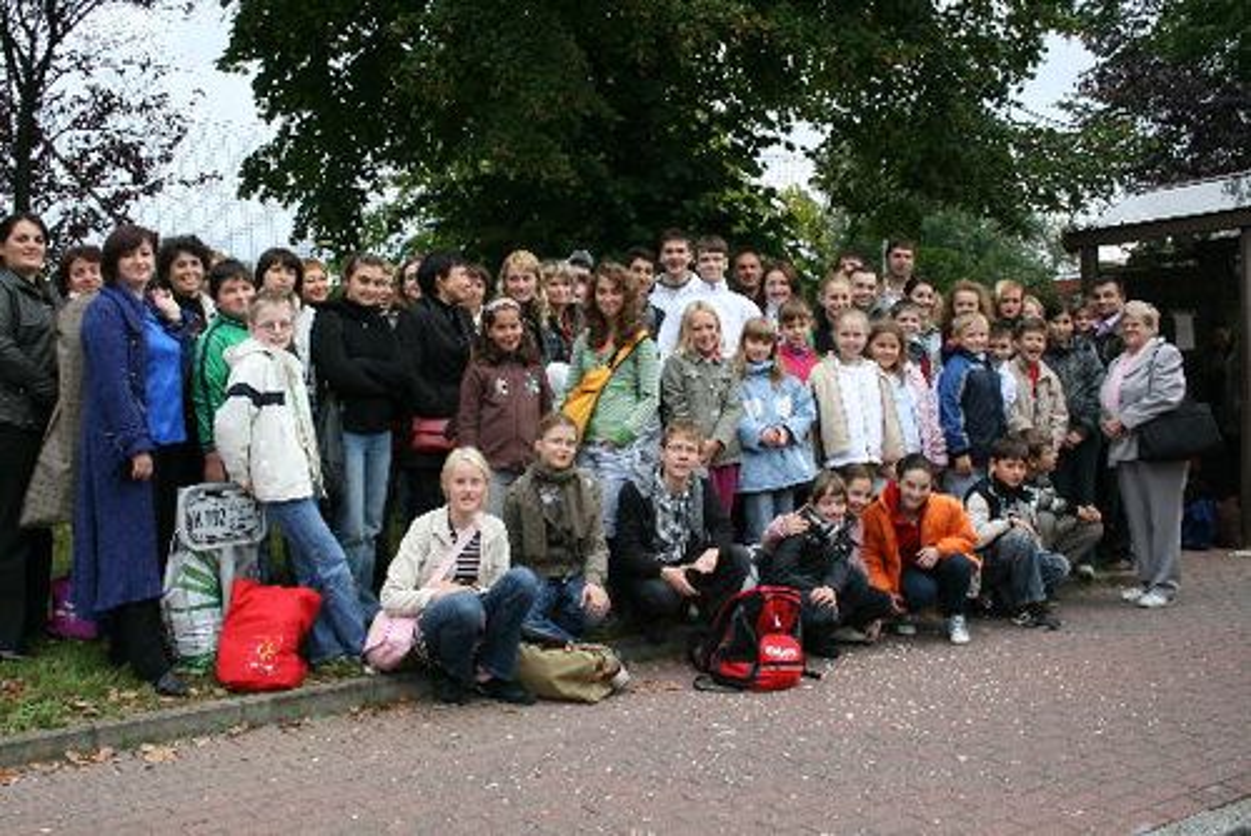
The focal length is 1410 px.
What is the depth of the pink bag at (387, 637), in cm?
725.0
